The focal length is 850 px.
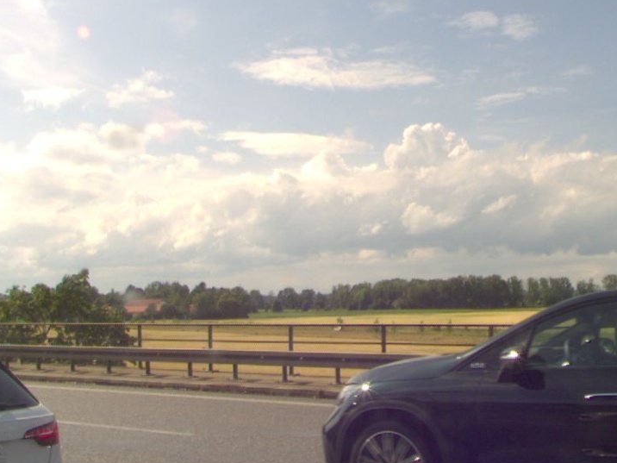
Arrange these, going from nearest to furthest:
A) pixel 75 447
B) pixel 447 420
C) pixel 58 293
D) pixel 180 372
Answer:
pixel 75 447
pixel 447 420
pixel 180 372
pixel 58 293

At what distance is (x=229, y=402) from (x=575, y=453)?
33.1 ft

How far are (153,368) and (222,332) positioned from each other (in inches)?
98.1

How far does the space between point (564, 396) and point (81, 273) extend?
35553mm

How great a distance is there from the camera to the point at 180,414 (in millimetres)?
12909

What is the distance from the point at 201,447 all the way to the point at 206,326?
1017cm

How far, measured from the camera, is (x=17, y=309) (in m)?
36.9

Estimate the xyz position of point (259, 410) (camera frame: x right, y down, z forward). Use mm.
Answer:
(-776, 2743, 13289)

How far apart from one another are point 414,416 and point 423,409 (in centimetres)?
41

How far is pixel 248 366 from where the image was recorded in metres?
19.2

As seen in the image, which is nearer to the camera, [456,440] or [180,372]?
[456,440]

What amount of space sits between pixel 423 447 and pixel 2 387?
2.84 metres

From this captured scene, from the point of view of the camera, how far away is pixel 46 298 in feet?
122

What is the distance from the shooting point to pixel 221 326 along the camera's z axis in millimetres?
19631

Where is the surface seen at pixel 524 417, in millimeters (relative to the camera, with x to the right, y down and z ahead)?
(1421, 1179, 5448)

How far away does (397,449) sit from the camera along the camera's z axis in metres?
5.96

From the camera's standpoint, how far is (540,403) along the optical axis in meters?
5.41

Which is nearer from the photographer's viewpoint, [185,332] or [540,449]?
[540,449]

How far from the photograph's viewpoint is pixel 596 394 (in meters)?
5.23

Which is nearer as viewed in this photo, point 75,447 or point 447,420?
point 75,447

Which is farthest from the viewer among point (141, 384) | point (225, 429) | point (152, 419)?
point (141, 384)

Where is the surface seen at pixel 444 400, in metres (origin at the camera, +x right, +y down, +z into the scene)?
(0.95, 1.14, 5.84)

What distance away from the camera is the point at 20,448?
4.83 metres
